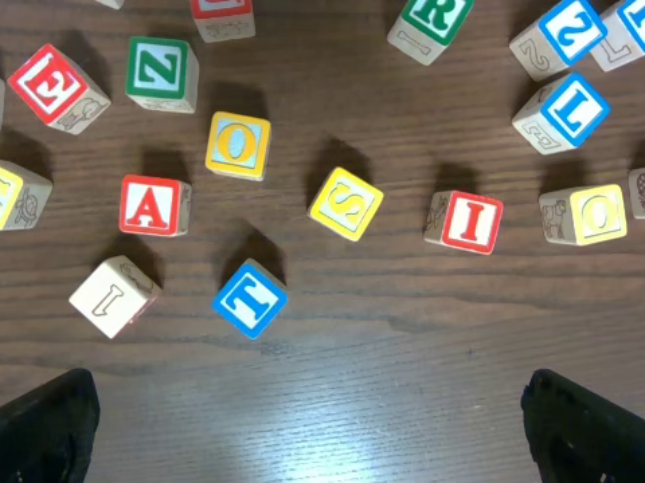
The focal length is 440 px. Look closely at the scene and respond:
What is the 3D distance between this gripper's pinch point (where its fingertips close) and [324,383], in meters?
0.177

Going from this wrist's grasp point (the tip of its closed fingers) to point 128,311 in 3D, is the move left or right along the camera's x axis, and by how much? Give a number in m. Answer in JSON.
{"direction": "left", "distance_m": 0.095}

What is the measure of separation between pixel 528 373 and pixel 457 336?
0.053 m

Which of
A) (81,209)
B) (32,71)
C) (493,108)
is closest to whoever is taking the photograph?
(32,71)

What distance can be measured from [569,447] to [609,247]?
0.239m

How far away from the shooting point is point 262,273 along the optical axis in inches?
8.97

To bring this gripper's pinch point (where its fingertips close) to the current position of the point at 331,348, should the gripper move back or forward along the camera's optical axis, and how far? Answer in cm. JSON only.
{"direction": "forward", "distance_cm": 16.8}

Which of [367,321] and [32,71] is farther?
[367,321]

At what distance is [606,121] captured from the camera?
0.272 m

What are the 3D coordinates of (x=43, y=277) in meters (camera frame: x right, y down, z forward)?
(-0.160, 0.020, 0.244)

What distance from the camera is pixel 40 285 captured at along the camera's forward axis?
24.4 cm

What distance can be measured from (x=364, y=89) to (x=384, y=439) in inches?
8.37

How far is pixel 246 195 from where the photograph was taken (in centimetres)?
25.3

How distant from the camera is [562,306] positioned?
27.6 cm

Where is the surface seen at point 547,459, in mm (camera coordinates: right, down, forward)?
(45, 43, 87)

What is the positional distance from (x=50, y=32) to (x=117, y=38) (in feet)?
0.121

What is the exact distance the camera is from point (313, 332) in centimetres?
26.2

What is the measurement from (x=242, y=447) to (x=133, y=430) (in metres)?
0.066

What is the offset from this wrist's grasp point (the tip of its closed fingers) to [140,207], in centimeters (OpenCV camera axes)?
(-8.8, -5.1, 12.3)

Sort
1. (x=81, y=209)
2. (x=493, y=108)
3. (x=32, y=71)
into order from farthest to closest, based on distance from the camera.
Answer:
1. (x=493, y=108)
2. (x=81, y=209)
3. (x=32, y=71)

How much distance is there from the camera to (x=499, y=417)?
0.277 metres

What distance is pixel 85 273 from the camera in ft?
0.808

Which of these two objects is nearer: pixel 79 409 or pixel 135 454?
pixel 79 409

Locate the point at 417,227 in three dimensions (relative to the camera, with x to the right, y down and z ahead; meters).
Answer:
(0.057, -0.009, 0.264)

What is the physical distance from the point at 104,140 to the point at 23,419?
0.207 metres

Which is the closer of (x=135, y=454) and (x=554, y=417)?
(x=554, y=417)

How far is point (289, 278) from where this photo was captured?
0.258m
